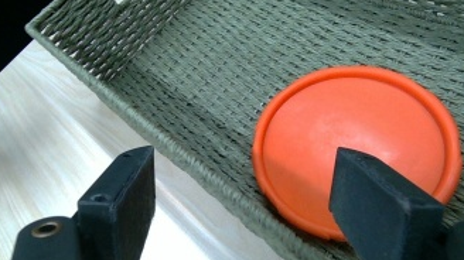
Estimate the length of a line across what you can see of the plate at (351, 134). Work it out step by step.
Actual size: about 14.8 cm
Edge pixels: (257, 183), (448, 112)
Size in pixels = sqrt((448 - 257)^2 + (183 - 112)^2) = 204 px
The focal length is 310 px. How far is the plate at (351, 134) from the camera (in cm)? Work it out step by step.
Distance = focal length * actual size / size in pixels = 310 * 14.8 / 204 = 22.5 cm
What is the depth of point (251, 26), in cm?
35.1
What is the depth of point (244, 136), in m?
0.295
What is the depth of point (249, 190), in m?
0.270
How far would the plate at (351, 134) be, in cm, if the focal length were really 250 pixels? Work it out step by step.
Distance = focal length * actual size / size in pixels = 250 * 14.8 / 204 = 18.1 cm
